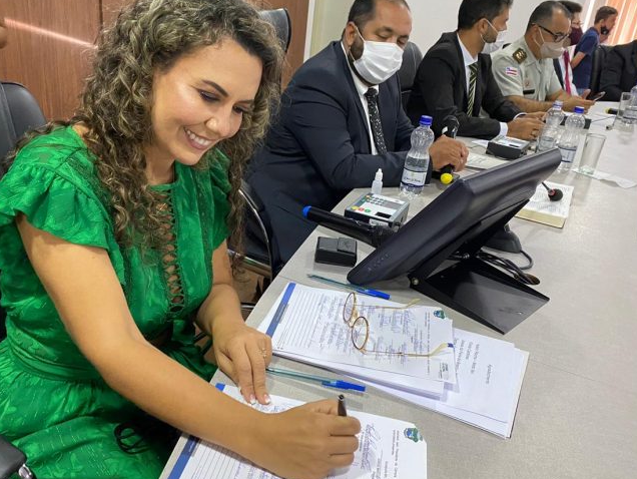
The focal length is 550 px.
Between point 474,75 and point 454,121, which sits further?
point 474,75

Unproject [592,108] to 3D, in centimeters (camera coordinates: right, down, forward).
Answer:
(193, -92, 393)

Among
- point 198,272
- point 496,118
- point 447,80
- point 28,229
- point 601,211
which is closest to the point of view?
point 28,229

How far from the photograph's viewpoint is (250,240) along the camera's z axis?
1.85 m

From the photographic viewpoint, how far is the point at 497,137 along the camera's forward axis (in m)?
2.51

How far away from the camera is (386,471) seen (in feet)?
2.41

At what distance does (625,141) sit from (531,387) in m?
2.55

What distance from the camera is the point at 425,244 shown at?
3.47ft

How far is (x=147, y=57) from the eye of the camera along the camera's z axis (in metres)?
0.87

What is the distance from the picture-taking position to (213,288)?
1.16m

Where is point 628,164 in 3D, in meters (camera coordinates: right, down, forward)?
(1.41, -0.34, 2.53)

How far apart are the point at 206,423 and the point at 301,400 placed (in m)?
0.16

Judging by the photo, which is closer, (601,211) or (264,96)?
(264,96)

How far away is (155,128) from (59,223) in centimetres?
24

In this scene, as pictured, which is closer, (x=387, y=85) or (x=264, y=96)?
(x=264, y=96)

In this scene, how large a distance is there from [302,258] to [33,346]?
1.94 ft

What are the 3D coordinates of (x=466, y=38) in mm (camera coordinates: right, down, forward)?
(738, -1006, 2755)

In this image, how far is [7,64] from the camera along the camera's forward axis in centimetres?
236

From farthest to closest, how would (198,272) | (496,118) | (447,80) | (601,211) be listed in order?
(496,118) > (447,80) > (601,211) > (198,272)

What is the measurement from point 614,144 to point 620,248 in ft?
5.16

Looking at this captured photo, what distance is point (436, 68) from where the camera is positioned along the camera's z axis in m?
2.60

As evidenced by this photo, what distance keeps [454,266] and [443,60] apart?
161cm

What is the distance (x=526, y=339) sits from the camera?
1.09 m
